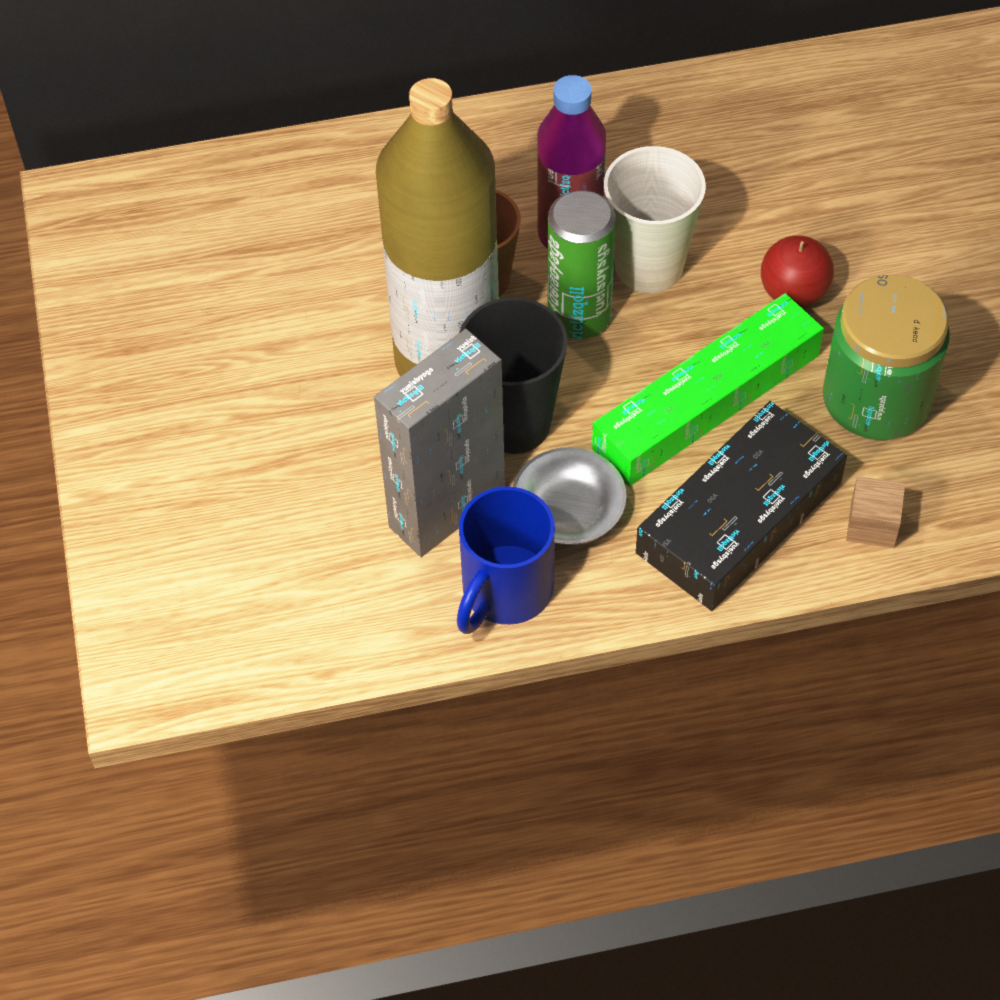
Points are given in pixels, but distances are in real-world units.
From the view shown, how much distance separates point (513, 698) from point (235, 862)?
38.6cm

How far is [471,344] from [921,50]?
637 millimetres

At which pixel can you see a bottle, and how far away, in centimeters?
[569,148], 170.6 centimeters

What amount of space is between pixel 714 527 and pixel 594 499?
0.355ft

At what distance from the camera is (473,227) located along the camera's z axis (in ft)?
5.147

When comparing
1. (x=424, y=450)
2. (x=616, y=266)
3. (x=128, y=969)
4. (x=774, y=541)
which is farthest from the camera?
(x=128, y=969)

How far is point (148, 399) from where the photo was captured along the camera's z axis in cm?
174.2

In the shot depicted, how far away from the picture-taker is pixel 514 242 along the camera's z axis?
68.35 inches

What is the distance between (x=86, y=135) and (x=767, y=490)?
78.7 centimetres

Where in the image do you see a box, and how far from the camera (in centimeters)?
(707, 389), 169.0 centimeters

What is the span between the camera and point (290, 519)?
167.8cm

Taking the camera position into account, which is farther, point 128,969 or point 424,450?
point 128,969

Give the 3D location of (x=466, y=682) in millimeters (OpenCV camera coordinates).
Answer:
(-25, 138, 1605)

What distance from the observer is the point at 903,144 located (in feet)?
6.154

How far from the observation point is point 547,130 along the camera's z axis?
171.1cm

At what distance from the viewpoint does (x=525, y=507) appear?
1.603 m

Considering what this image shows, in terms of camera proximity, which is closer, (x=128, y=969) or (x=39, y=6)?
(x=39, y=6)

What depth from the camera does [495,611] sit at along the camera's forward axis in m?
1.609

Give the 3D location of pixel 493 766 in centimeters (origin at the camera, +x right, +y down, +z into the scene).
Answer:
(-0.8, 31.7, 253.0)
